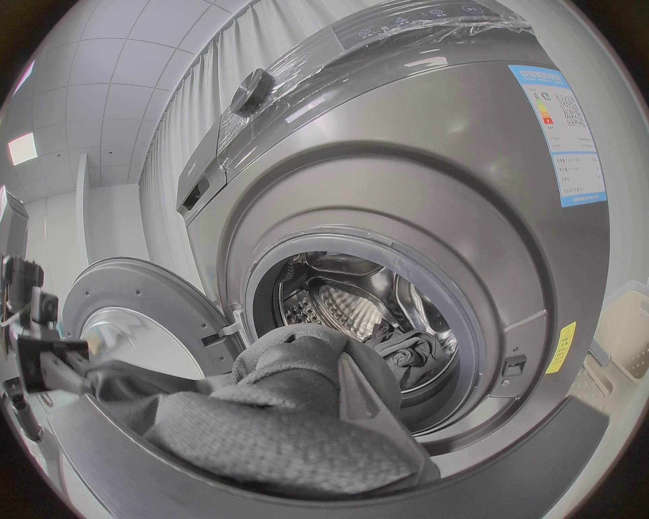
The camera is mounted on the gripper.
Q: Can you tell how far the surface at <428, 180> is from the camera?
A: 10.5 centimeters
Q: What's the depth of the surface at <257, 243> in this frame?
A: 21.2 centimeters
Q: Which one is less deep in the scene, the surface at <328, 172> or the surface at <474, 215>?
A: The surface at <474, 215>
